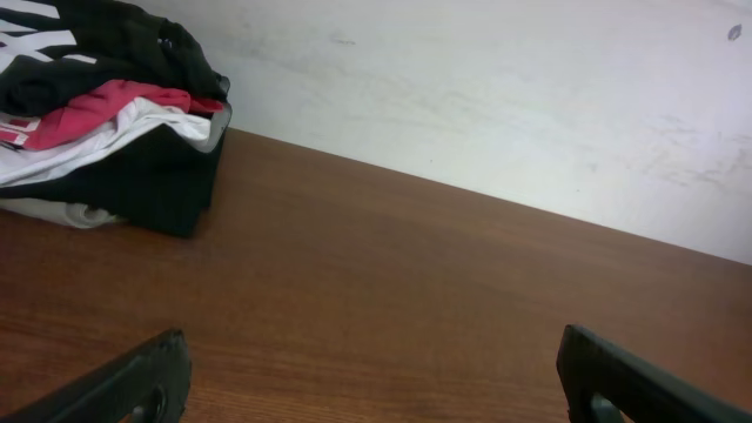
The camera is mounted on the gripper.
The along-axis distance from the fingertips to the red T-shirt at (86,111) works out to 25.3 cm.
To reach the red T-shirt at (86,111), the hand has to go left.
